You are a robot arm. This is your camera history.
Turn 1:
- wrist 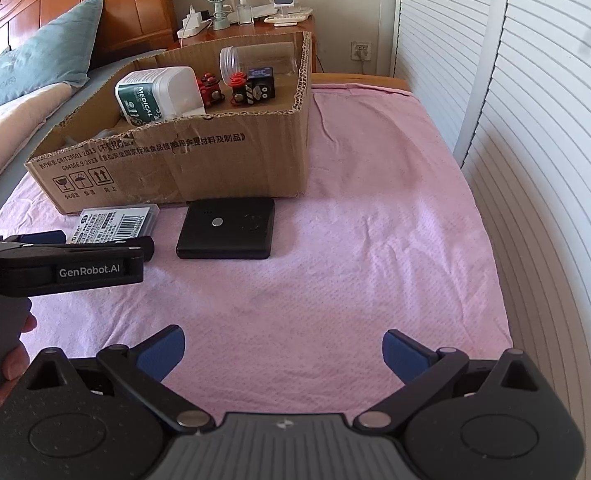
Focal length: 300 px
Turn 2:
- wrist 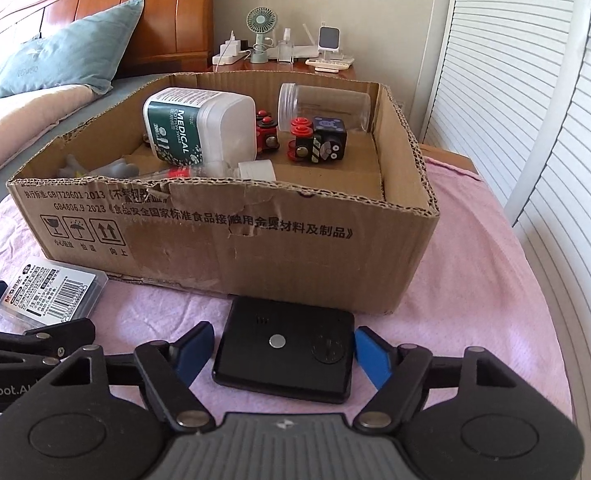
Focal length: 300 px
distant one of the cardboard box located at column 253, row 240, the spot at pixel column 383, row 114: The spot at pixel column 383, row 114
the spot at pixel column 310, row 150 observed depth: 25 cm
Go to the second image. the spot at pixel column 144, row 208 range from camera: 13 cm
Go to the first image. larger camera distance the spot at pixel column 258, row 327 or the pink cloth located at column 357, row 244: The pink cloth located at column 357, row 244
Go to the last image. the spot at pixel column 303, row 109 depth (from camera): 30 cm
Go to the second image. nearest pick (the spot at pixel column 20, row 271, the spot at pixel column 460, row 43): The spot at pixel column 20, row 271
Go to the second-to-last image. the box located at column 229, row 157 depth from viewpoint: 20 cm
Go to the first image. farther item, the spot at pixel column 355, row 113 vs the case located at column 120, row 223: The spot at pixel column 355, row 113
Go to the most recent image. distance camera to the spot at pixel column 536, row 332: 16 cm
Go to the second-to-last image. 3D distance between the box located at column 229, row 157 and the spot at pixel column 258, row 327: 11 cm
